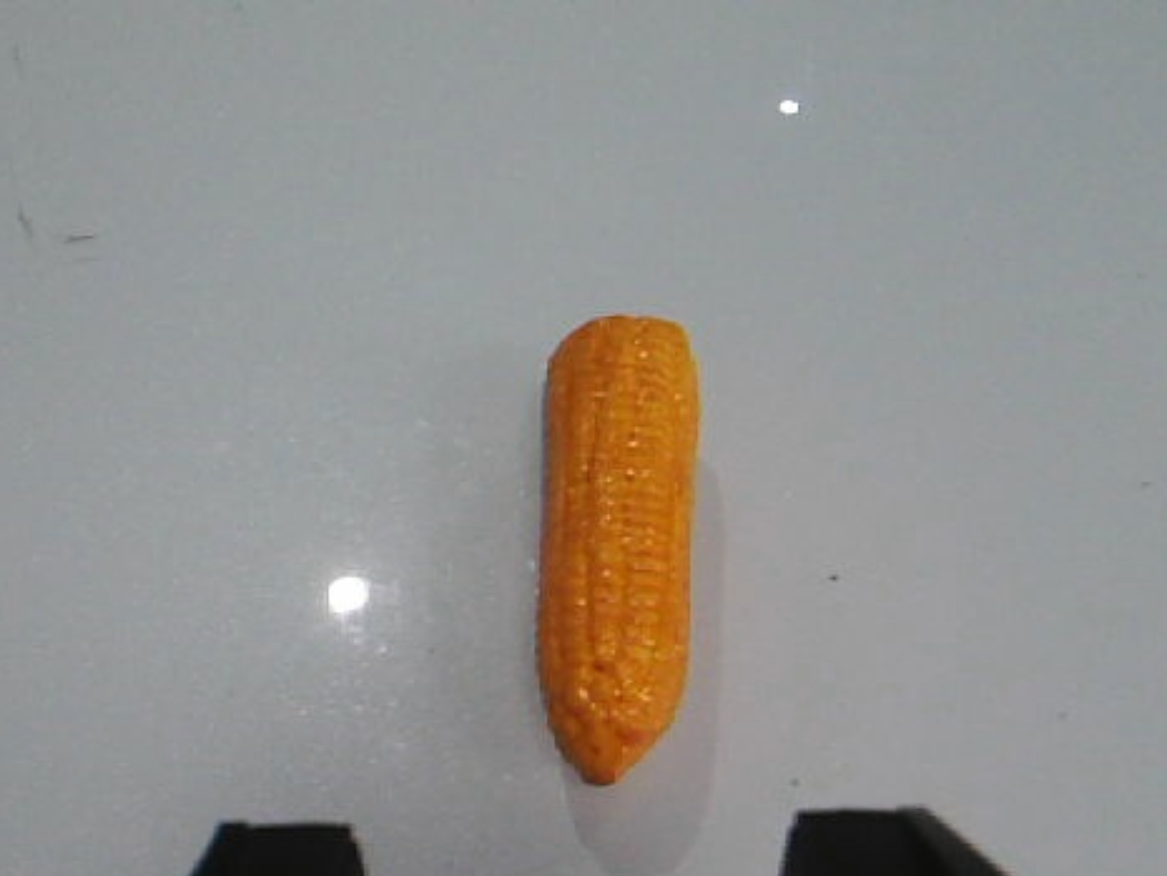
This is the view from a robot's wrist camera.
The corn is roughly 0.039 m across.
